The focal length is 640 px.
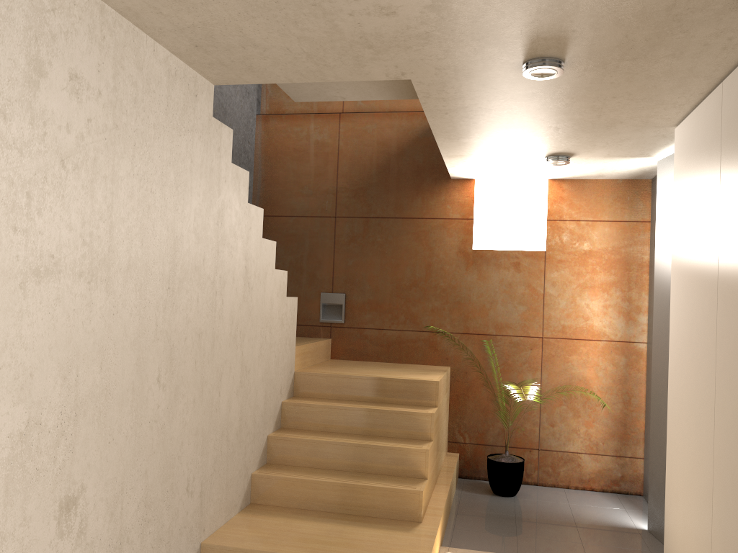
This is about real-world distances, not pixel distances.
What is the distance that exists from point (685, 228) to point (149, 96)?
2700 millimetres

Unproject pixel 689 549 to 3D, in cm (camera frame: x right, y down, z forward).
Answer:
(154, 132, 308)

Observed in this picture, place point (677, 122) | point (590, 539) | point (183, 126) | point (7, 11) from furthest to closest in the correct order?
1. point (590, 539)
2. point (677, 122)
3. point (183, 126)
4. point (7, 11)

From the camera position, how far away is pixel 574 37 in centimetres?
247

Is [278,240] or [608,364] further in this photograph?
[278,240]

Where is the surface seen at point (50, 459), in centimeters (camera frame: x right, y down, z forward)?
(-106, 61, 213)

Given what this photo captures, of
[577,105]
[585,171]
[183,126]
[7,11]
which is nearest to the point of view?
[7,11]

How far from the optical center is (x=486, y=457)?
5317 millimetres

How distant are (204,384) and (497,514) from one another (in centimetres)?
242

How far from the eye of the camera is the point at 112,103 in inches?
94.5

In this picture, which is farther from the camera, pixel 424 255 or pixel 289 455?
pixel 424 255

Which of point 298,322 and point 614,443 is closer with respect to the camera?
point 614,443

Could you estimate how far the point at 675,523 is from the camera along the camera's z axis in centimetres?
333

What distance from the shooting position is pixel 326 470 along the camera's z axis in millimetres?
4025

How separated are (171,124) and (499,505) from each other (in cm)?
352

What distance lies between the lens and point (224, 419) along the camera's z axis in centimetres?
348

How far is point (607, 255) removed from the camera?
5.18 m

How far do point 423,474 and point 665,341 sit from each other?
70.2 inches

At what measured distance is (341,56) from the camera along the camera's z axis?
2.76m

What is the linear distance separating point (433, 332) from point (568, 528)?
67.3 inches

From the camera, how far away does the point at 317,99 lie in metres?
4.38

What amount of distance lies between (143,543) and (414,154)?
382cm

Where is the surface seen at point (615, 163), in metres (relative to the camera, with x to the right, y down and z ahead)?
(1.79, -0.82, 4.63)
